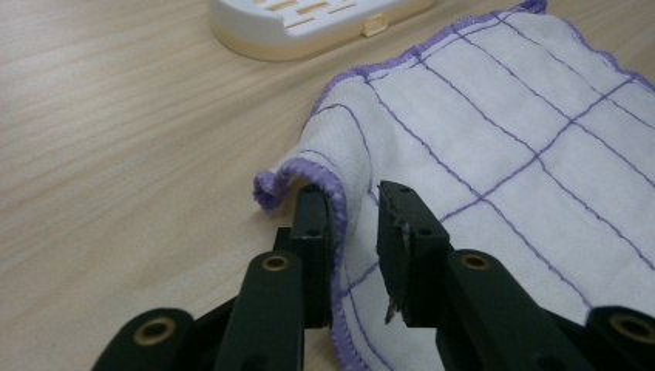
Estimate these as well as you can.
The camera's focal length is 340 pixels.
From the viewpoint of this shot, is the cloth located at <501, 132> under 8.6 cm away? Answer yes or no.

no

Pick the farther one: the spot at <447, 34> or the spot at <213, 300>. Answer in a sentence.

Between the spot at <447, 34> and the spot at <213, 300>, the more distant from the lens is the spot at <447, 34>.

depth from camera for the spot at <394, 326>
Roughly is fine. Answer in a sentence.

Along the camera's viewing axis, the spot at <394, 326> is 10 cm out.

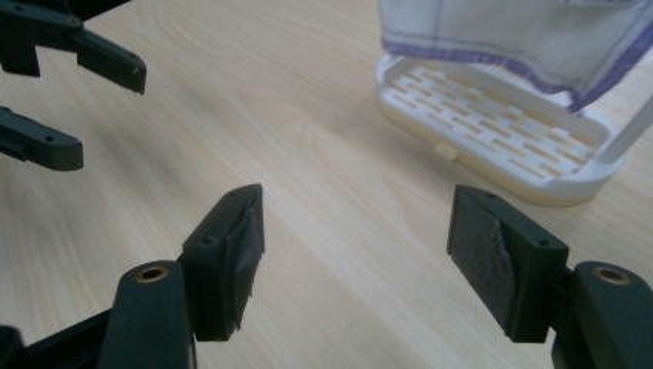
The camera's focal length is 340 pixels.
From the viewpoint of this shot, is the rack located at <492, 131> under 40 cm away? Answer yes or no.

yes

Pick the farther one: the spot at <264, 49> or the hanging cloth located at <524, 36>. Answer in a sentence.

Between the spot at <264, 49> and the hanging cloth located at <524, 36>, the more distant from the lens is the spot at <264, 49>.

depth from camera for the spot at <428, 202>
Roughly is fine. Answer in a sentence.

Along the camera's viewing axis, the spot at <428, 202> is 21 cm out.

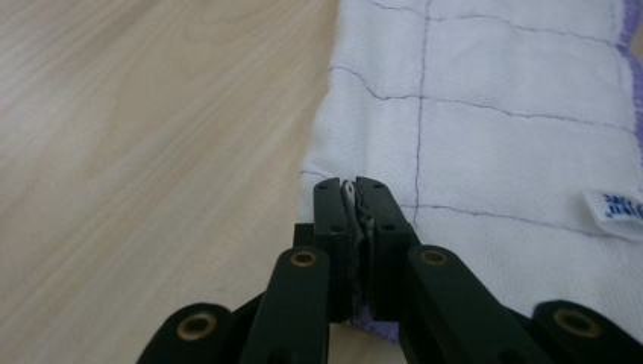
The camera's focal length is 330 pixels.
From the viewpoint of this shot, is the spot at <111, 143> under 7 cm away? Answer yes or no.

no

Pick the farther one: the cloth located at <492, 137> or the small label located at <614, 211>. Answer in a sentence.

Between the cloth located at <492, 137> and the small label located at <614, 211>, the more distant from the lens is the cloth.

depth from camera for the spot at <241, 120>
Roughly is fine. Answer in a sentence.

Along the camera's viewing axis, the spot at <241, 120> is 13 cm out.

